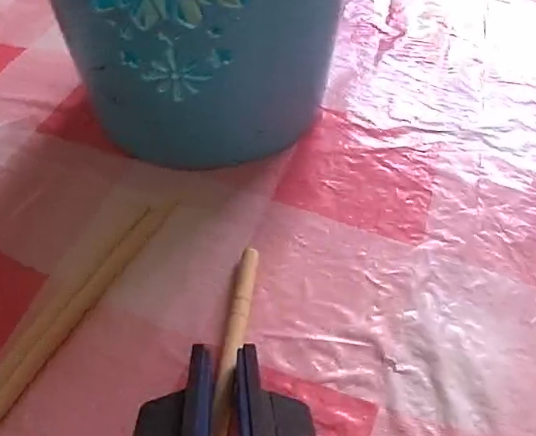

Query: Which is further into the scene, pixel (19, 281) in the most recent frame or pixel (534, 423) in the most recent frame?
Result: pixel (19, 281) in the most recent frame
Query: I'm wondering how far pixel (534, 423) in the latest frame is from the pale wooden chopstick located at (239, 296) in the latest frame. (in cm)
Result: 10.0
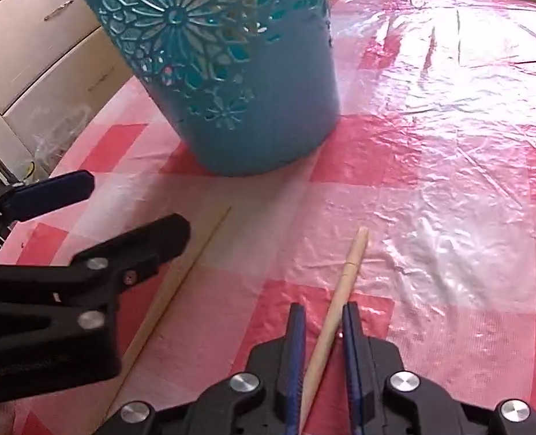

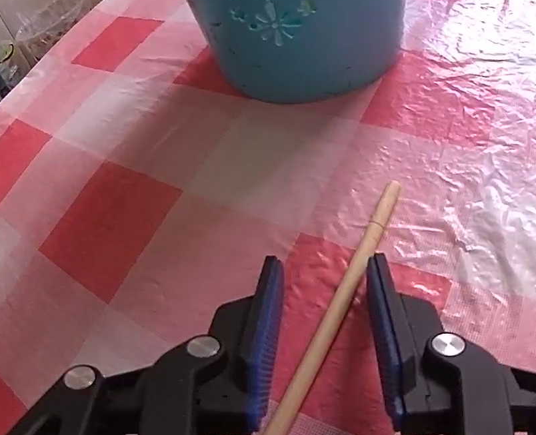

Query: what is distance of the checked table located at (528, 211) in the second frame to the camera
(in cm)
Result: 12.5
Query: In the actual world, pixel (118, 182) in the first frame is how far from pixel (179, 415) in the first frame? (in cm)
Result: 10.3
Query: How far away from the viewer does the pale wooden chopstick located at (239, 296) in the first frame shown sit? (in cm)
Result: 14.2
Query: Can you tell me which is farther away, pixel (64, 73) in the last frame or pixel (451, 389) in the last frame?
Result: pixel (64, 73) in the last frame
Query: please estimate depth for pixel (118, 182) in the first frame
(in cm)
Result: 17.1
